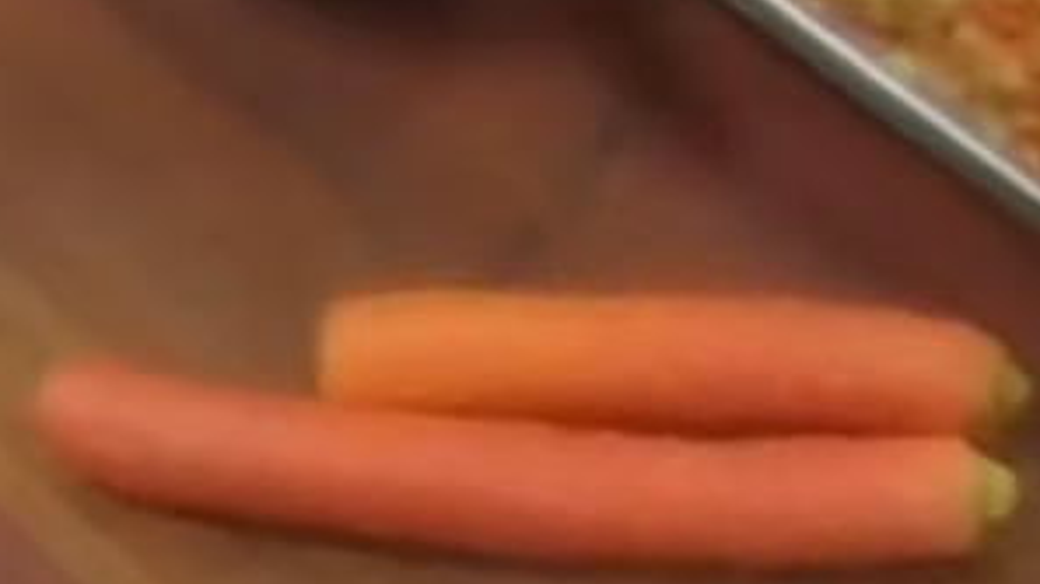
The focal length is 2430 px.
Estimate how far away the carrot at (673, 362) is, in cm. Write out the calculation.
Edge pixels: (316, 345), (1027, 376)
Actual size ≈ 18.4 cm
Size in pixels = √((1027 - 316)² + (376 - 345)²) = 712 px
Distance from the camera = focal length × actual size / size in pixels = 2430 × 18.4 / 712 = 62.8 cm
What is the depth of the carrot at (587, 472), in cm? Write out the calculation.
Edge pixels: (41, 435), (1004, 521)
Actual size ≈ 24.3 cm
Size in pixels = √((1004 - 41)² + (521 - 435)²) = 967 px
Distance from the camera = focal length × actual size / size in pixels = 2430 × 24.3 / 967 = 61.1 cm
